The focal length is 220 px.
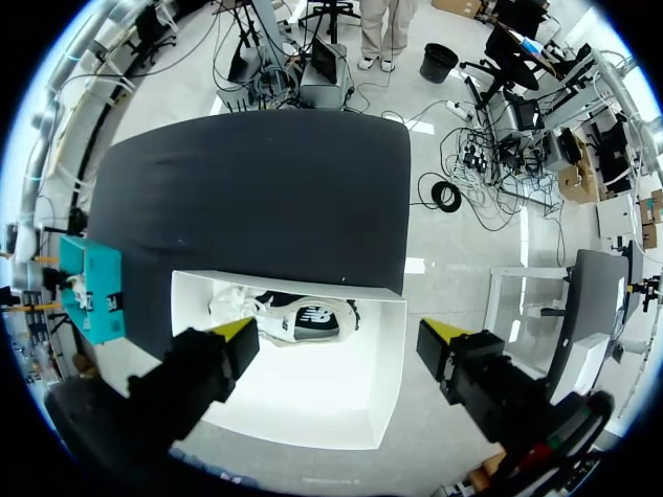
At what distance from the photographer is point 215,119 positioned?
0.461 m

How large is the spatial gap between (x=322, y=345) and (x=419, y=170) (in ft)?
3.877

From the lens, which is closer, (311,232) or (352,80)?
(311,232)

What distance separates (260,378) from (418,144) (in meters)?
1.435

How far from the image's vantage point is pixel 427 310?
3.890 feet

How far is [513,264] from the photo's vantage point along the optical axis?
117.4 cm

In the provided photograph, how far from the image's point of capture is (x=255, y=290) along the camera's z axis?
37.6 cm

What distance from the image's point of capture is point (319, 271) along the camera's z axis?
1.418 ft

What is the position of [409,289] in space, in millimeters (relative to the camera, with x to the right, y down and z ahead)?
(442, 235, 1195)

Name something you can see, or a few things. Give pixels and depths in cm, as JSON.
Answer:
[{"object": "white box", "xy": [311, 400], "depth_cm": 41.4}]

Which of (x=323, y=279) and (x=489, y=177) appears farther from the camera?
(x=489, y=177)

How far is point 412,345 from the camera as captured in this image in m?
1.143

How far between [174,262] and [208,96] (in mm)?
1630

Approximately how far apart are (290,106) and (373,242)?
3.621 feet

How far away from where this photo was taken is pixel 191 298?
343 millimetres

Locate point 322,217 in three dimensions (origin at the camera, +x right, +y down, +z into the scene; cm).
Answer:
(-1.9, -6.3, 43.8)

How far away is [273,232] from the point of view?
1.441 ft

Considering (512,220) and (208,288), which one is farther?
(512,220)
